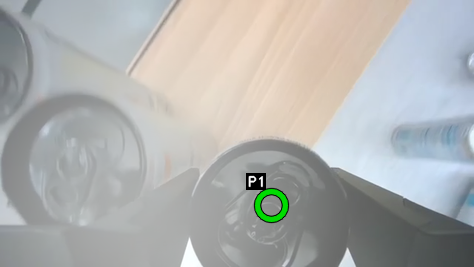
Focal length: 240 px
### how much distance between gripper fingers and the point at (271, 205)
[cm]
2.2 cm

